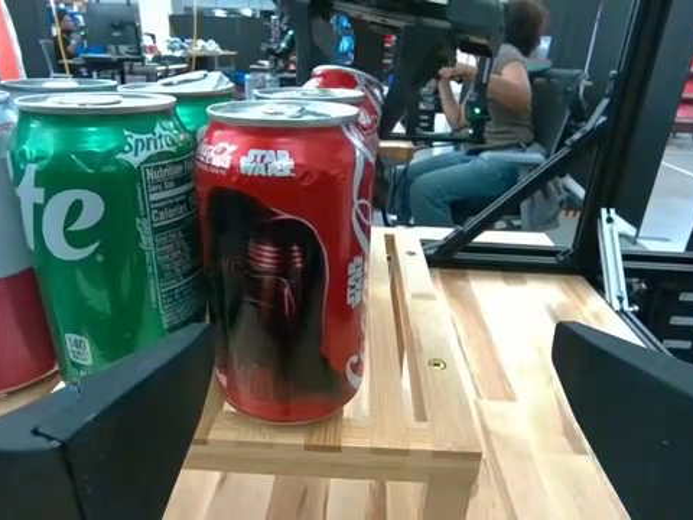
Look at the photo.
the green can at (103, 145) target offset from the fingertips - left by 8.9 cm, then up by 4.0 cm, then forward by 5.7 cm
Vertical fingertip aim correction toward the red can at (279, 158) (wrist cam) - up
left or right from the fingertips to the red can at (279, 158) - left
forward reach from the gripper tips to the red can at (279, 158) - 4.8 cm
